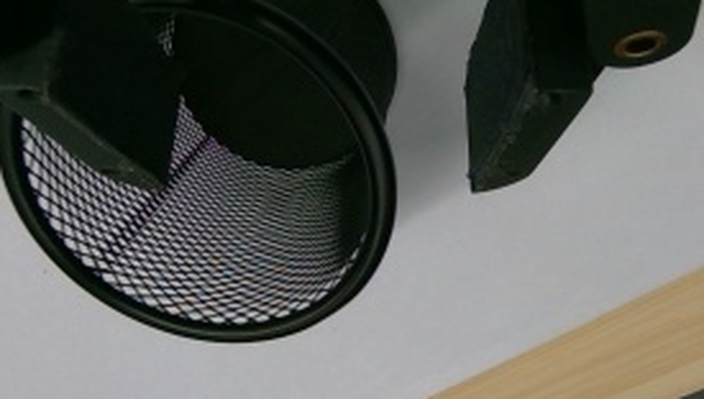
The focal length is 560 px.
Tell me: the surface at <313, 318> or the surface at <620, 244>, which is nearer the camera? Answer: In the depth comparison of the surface at <313, 318> and the surface at <620, 244>, the closer one is the surface at <313, 318>.
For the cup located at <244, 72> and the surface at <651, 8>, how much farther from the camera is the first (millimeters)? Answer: The depth of the cup located at <244, 72> minus the depth of the surface at <651, 8> comes out to 149mm.
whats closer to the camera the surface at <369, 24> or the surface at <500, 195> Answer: Of the surface at <500, 195> and the surface at <369, 24>, the one nearer the lens is the surface at <369, 24>.
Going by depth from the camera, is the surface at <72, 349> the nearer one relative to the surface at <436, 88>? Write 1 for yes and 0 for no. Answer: 0
